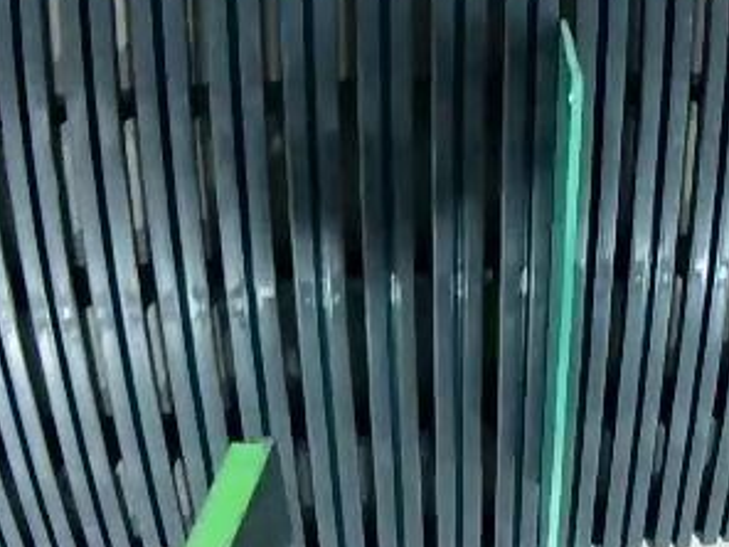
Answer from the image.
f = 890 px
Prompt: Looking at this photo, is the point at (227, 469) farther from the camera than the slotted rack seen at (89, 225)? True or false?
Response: False.

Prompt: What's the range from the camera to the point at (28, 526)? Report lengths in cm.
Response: Approx. 23 cm.

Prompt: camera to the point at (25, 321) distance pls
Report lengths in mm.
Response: Approx. 204 mm.

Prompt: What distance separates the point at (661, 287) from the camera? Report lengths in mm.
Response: Approx. 207 mm.

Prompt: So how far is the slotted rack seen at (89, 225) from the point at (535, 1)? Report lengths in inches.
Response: Approx. 4 in.

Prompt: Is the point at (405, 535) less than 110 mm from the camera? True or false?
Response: False.

